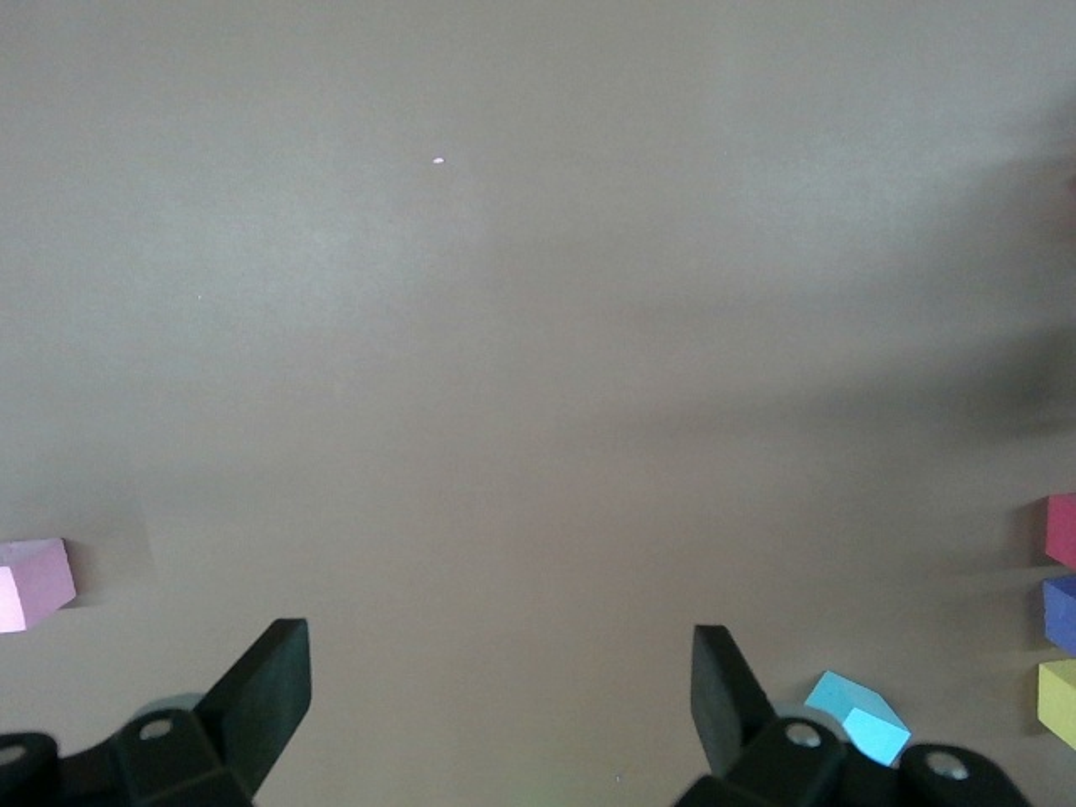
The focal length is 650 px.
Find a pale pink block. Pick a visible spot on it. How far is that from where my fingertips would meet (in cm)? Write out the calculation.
Where the fingertips would meet: pixel (502, 657), depth ≈ 16.4 cm
Pale pink block: pixel (36, 572), depth ≈ 56.7 cm
Forward = object depth - fingertip depth = 56.7 - 16.4 = 40.3 cm
Right of the fingertips ≈ -43.5 cm
Down from the fingertips ≈ 8.0 cm
Straight-line distance = √(forward² + right² + down²) = √(40.3² + (-43.5)² + 8.0²) = 59.8 cm
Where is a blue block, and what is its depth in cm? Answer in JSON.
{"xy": [871, 723], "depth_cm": 58.1}
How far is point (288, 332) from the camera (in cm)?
56.1
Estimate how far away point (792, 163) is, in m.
0.54
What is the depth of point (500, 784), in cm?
65.7
